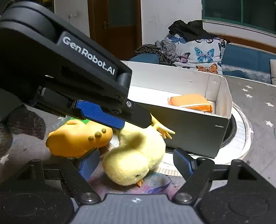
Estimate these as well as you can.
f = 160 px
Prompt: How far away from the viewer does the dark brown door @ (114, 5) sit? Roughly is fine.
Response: About 2078 mm.

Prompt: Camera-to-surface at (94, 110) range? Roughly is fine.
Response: About 158 mm.

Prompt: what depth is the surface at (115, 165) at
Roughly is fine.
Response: About 157 mm.

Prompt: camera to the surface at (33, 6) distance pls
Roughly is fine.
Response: About 50 mm.

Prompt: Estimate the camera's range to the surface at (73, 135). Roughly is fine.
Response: About 198 mm.

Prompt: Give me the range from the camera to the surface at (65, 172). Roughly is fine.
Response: About 75 mm.

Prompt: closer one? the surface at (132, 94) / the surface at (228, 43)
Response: The surface at (132, 94).

